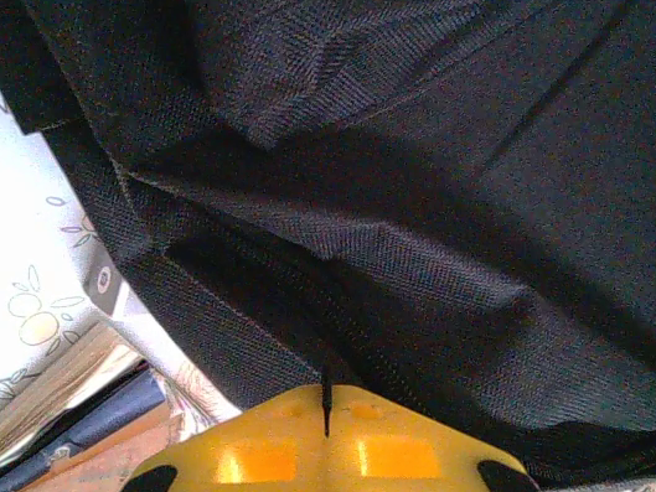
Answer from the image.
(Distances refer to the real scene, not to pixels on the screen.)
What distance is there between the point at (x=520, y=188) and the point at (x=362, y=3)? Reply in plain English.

They're about 0.096 m apart.

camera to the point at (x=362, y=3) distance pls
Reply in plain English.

0.117 m from the camera.

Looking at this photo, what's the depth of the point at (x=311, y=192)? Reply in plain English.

It's roughly 0.131 m from the lens.

